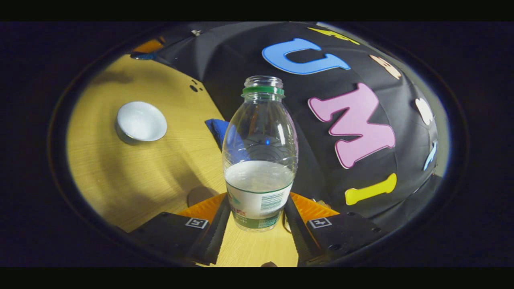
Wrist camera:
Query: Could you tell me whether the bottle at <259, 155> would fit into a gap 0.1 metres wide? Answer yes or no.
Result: yes
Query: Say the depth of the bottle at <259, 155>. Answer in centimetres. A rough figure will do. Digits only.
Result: 9
